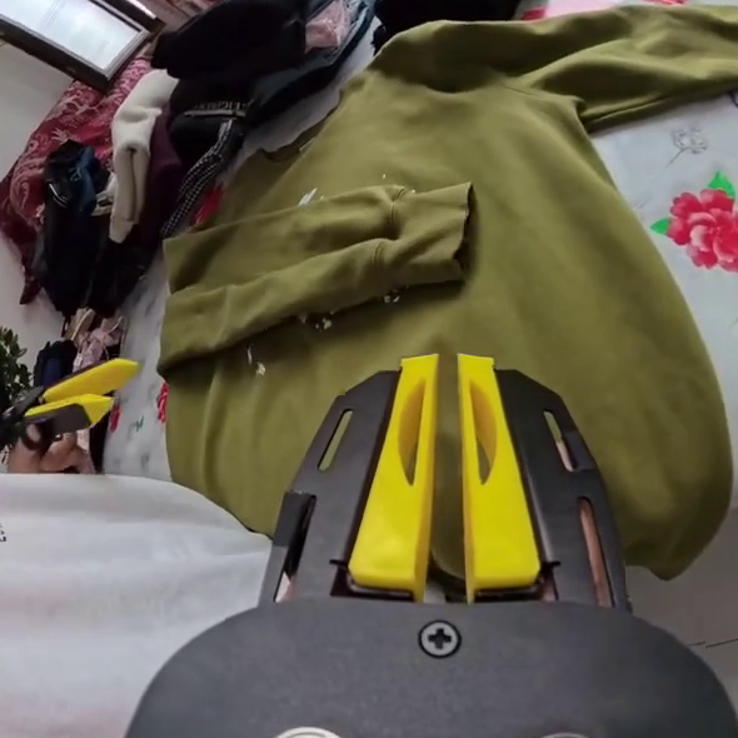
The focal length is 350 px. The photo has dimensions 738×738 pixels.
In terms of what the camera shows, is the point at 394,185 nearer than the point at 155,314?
Yes

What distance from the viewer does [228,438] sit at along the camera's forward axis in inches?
15.22

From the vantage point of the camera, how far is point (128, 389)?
2.191 ft

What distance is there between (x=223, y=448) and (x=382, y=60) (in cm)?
53.4

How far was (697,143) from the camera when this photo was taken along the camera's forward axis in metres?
0.165

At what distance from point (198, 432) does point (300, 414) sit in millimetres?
185

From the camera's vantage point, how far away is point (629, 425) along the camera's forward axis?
0.529ft

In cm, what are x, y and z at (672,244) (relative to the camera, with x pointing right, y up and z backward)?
(20.8, 8.9, -17.5)

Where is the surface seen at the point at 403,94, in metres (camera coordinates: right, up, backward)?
(0.029, 0.332, -0.348)

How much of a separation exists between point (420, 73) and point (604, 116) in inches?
8.84

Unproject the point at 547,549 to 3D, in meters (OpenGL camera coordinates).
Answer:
(0.034, -0.036, -0.057)

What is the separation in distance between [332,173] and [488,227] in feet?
0.775

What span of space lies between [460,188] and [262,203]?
12.77 inches

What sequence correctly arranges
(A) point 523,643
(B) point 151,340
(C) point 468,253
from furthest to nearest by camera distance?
(B) point 151,340 > (C) point 468,253 > (A) point 523,643

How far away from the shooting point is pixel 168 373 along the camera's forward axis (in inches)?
18.63

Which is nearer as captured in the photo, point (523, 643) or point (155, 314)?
point (523, 643)

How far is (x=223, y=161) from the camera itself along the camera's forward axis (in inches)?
24.58

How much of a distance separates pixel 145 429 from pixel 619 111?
2.595 ft

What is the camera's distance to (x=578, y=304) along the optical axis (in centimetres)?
19.1

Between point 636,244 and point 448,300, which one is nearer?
point 636,244

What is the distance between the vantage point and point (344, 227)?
1.074 ft

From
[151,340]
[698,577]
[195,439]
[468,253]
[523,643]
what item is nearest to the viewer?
[523,643]

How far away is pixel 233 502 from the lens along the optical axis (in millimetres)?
371
